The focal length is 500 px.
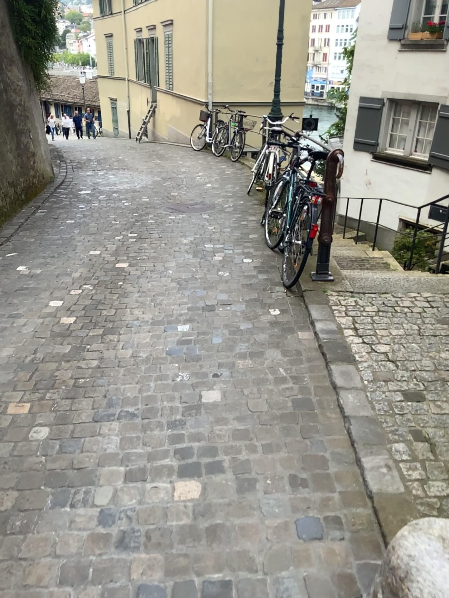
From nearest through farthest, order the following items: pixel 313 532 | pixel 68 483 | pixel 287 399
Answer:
pixel 313 532 → pixel 68 483 → pixel 287 399

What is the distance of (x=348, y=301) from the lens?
3.41 m

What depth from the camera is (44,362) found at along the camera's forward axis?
111 inches

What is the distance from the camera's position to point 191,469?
77.9 inches

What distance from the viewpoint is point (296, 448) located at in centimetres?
208

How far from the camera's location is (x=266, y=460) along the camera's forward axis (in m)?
2.02

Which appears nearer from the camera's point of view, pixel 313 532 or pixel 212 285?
pixel 313 532

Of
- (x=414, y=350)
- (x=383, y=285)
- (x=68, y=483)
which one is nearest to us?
(x=68, y=483)

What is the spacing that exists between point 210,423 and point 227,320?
1.10 metres

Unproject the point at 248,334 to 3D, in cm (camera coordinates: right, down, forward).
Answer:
(15, 26, 309)

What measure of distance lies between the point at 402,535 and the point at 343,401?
1300mm

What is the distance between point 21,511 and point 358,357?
5.83 feet

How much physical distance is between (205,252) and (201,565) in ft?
10.9

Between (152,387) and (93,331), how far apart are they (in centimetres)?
80

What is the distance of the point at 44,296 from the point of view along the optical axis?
3734mm

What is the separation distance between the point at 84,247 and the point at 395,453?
3699 mm

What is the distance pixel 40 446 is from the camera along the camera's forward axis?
84.2 inches

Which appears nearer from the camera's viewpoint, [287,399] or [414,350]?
[287,399]

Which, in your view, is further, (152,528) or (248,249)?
(248,249)

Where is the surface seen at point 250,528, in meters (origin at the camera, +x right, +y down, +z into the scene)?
(0.09, 0.82, 1.71)

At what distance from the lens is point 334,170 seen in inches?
136

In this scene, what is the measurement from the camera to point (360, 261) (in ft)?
14.4

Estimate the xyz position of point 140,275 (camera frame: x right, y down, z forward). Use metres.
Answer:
(-0.69, -0.14, 4.09)
